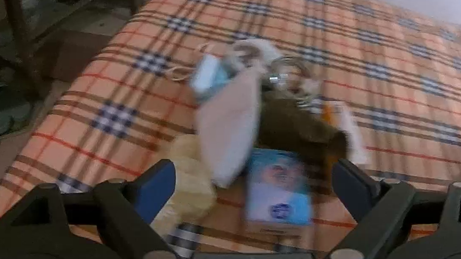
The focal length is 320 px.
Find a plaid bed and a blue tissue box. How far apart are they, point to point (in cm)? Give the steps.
Plaid bed: pixel (383, 39), depth: about 51.8 cm
Blue tissue box: pixel (278, 191), depth: about 25.7 cm
Offset across the image: about 26.9 cm
Depth offset = 51.8 - 25.7 = 26.1 cm
Total distance = sqrt(offset across the image^2 + depth offset^2) = sqrt(26.9^2 + 26.1^2) = 37.5 cm
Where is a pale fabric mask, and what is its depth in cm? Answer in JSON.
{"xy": [228, 116], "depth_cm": 26.5}
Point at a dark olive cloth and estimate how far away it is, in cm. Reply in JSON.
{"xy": [294, 122], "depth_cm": 28.6}
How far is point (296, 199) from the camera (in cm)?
25.4
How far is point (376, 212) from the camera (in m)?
0.079
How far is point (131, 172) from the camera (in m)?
0.268
